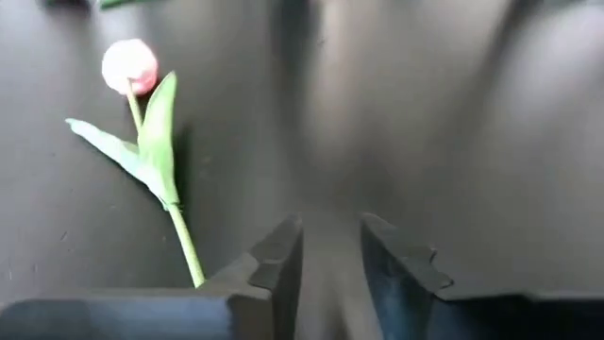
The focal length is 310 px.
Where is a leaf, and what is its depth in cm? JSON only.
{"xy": [156, 152], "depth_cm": 16.8}
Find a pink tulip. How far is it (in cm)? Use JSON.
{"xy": [128, 58], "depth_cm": 21.1}
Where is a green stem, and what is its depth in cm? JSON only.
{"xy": [187, 246], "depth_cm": 14.5}
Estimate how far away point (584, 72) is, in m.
0.263
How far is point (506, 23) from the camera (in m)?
0.313
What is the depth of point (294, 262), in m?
0.083
